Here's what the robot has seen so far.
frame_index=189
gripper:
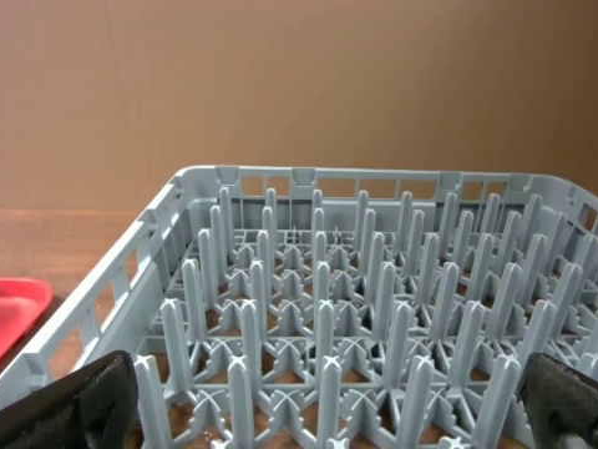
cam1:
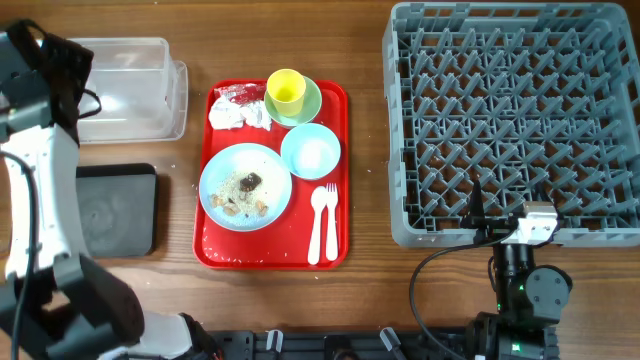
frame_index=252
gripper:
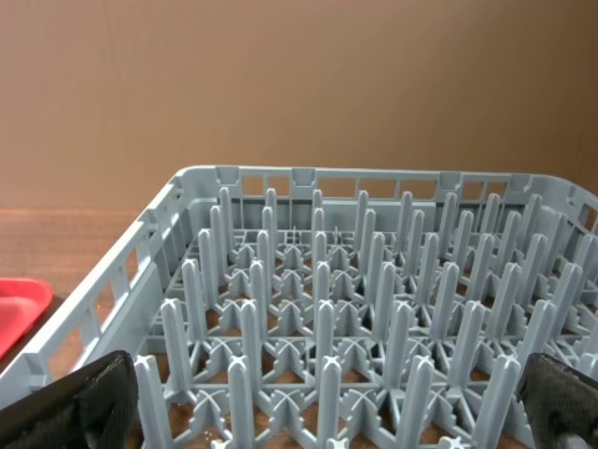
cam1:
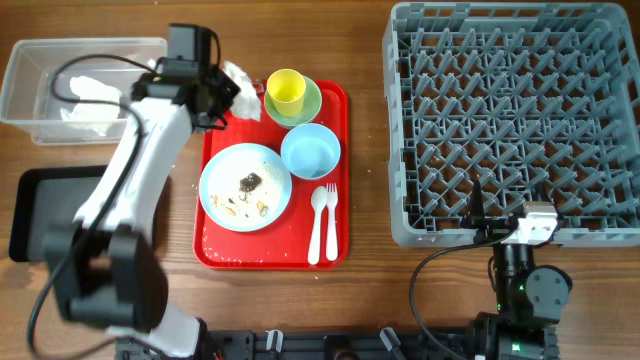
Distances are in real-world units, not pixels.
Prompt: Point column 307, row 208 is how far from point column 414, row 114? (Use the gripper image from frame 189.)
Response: 21 cm

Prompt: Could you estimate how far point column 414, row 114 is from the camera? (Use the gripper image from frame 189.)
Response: 56 cm

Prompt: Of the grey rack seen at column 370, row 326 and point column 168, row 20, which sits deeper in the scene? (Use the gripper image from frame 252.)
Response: point column 168, row 20

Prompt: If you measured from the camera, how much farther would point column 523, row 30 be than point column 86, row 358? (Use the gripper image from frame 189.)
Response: 24 cm

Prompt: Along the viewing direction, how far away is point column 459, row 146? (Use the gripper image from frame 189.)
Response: 58 cm

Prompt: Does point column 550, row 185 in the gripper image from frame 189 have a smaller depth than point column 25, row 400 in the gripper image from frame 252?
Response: nope

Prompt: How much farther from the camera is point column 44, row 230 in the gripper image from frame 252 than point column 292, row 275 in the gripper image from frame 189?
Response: 15 cm

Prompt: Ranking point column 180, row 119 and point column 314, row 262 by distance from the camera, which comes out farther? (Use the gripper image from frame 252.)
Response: point column 180, row 119

